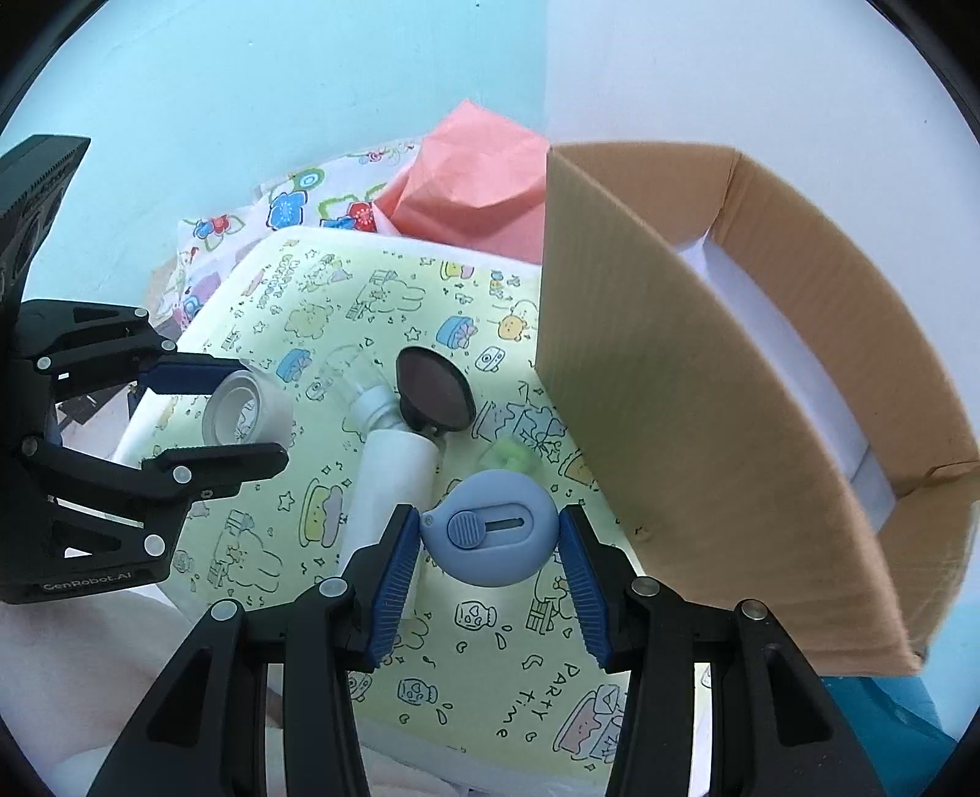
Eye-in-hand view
In this photo, the way the white bottle must go, left or right, to reach the open cardboard box located at (705, 393) is right.
Compared with the round blue box cutter, the open cardboard box located at (705, 393) sits to the right in the photo.
Pushing the round blue box cutter to the white bottle moves it, in depth from the camera, farther
Considering only the image's vertical axis, the way the open cardboard box located at (705, 393) lies from the round blue box cutter is up.
